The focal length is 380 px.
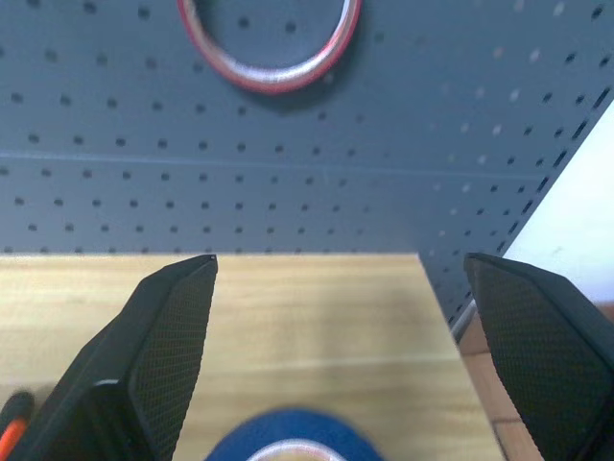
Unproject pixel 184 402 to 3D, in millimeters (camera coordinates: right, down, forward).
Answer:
(-24, 35, 76)

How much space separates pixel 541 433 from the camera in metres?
0.07

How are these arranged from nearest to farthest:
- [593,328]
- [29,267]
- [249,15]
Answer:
[593,328], [249,15], [29,267]

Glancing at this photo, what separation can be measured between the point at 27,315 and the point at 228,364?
14.3 cm

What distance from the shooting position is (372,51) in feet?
0.67

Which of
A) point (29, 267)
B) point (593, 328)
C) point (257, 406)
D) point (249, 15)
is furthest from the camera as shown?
point (29, 267)

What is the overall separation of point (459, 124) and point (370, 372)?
171mm

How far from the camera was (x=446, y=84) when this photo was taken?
223mm

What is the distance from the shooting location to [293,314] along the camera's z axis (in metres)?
0.27

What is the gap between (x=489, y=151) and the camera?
0.857 ft

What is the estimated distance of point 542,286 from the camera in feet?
0.24

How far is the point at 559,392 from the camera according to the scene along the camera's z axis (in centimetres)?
6.8

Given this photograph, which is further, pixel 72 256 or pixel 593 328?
pixel 72 256

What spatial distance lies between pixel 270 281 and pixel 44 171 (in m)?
0.17

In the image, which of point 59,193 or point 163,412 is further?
point 59,193

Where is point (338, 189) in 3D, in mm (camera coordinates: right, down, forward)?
(26, -30, 274)

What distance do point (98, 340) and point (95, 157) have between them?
21.0 cm

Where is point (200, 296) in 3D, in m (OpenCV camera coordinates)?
(-0.024, 0.015, 0.088)

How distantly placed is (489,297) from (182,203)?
0.740 ft

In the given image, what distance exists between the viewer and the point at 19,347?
23.7cm

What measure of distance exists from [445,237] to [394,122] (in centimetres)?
13.0

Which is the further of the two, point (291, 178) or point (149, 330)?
point (291, 178)

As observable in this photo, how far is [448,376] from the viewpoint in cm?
25.0
